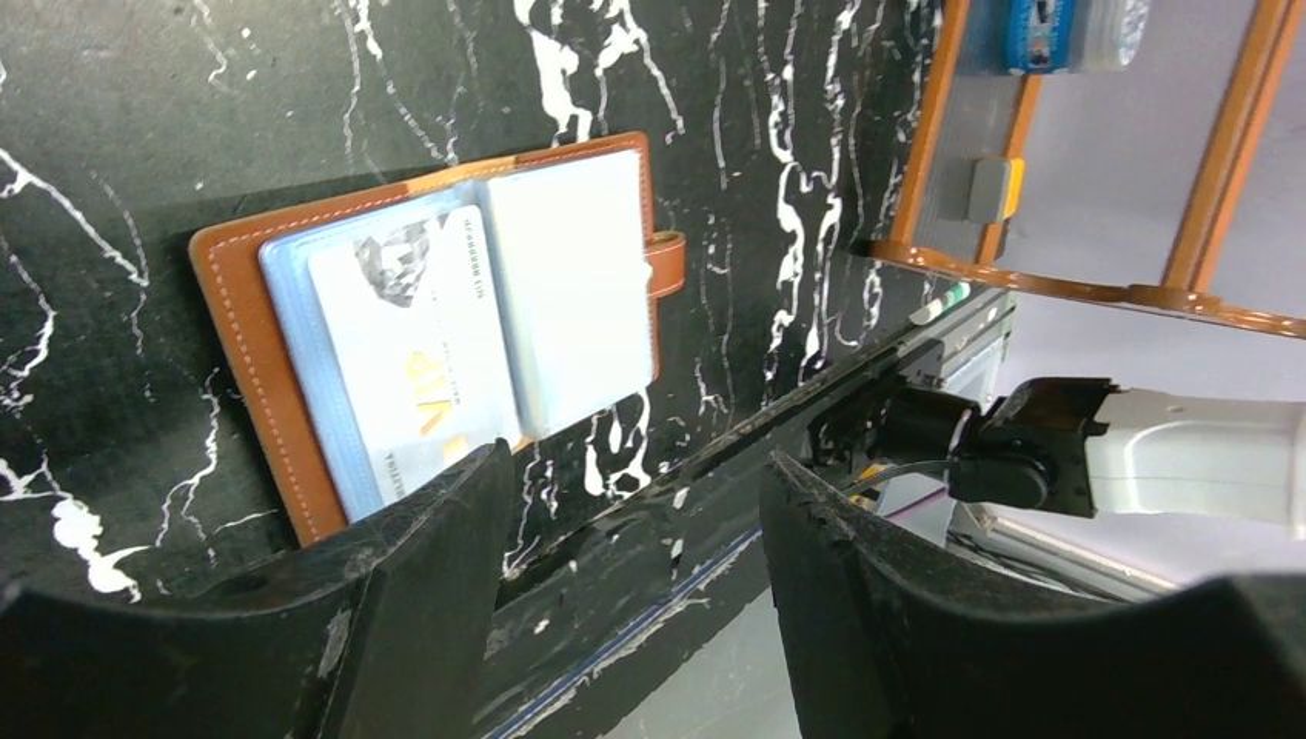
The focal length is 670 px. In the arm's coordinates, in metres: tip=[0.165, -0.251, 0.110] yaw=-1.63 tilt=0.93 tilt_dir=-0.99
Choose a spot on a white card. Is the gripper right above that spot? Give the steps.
White card: pixel (418, 370)
Spot straight below the gripper: (436, 368)
Error right in the picture ≈ -0.006 m
Error up in the picture ≈ 0.001 m
Picture right, in the arm's axes = (cos(yaw), sin(yaw)) = (cos(-1.63), sin(-1.63)) = (-0.059, -0.998)
Picture up, in the arm's axes = (-sin(yaw), cos(yaw)) = (0.998, -0.059)
Move = error right * picture right + error up * picture up = -0.006 * (-0.059, -0.998) + 0.001 * (0.998, -0.059) = (0.001, 0.006) m
Goal = tip + move = (0.165, -0.251) + (0.001, 0.006) = (0.166, -0.245) m
Length of the move = sqrt(0.001^2 + 0.006^2) = 0.006 m
Lined up (within 0.02 m)? 0.006 < 0.02, so yes
